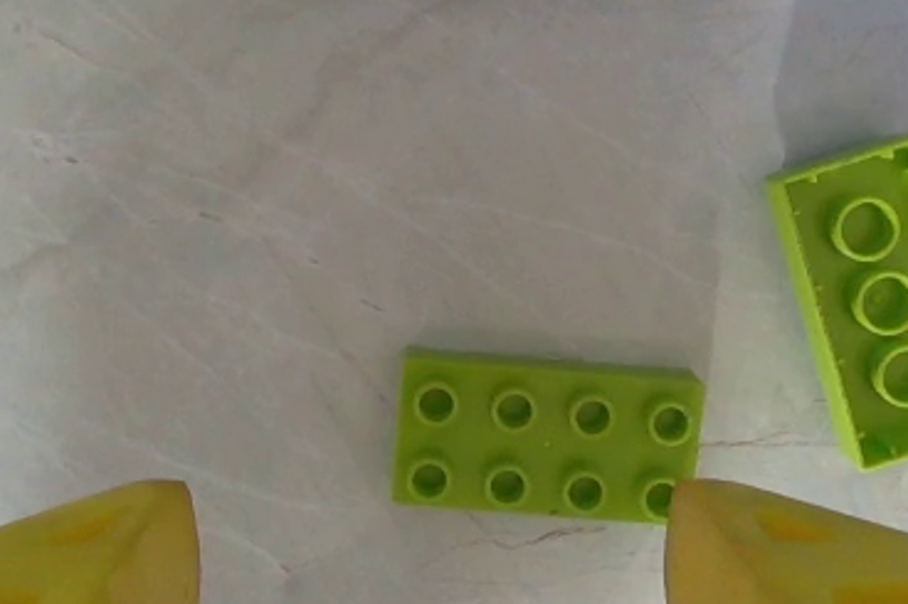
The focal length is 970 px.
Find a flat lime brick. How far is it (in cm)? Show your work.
Pixel: (548, 437)
Edges: (399, 425), (696, 449)
Size in pixels = sqrt((696 - 399)^2 + (449 - 425)^2) = 298 px
Physical size: about 6.2 cm
Distance = focal length * physical size / size in pixels = 970 * 6.2 / 298 = 20.2 cm
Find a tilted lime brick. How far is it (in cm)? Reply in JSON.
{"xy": [887, 302], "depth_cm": 19.9}
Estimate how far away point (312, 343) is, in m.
0.210
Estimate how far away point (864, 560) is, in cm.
7.2
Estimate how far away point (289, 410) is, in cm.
21.1
